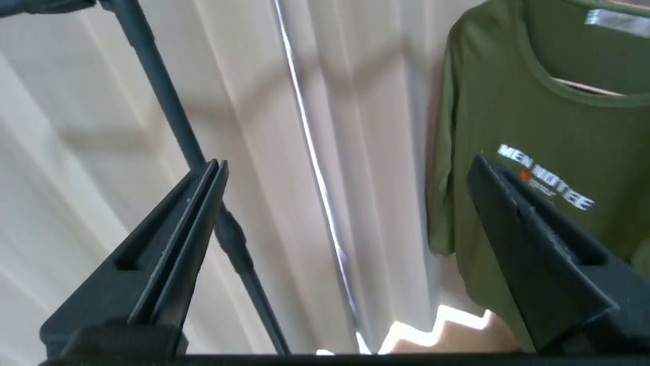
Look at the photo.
What's the depth of the spot at column 226, row 35 in this frame? Answer in cm. Digits only.
52.5
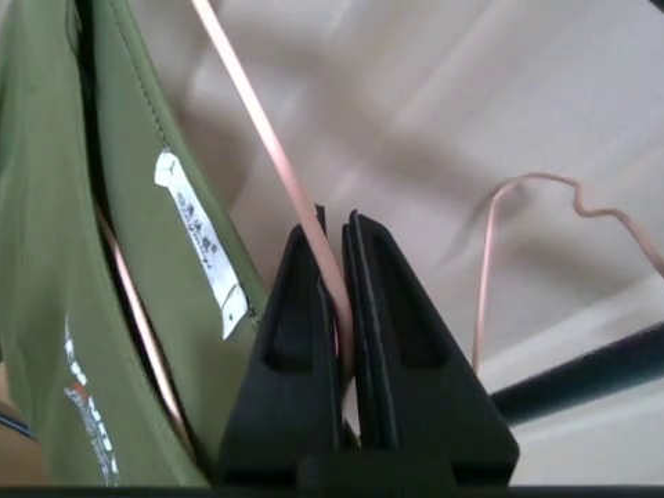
What's the depth of the spot at column 429, row 251 in this frame? Answer in cm. Digits only.
56.3
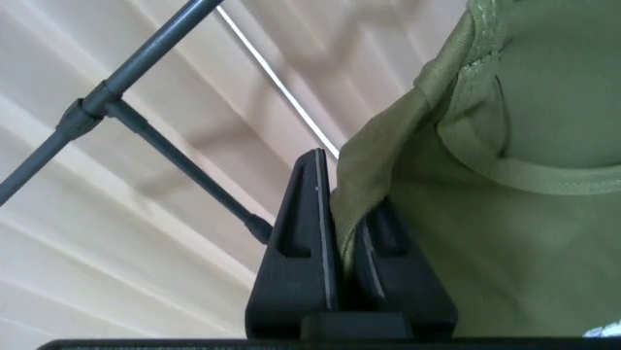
What's the depth of the spot at column 419, row 40 in this frame? Answer in cm. Digits only.
64.0
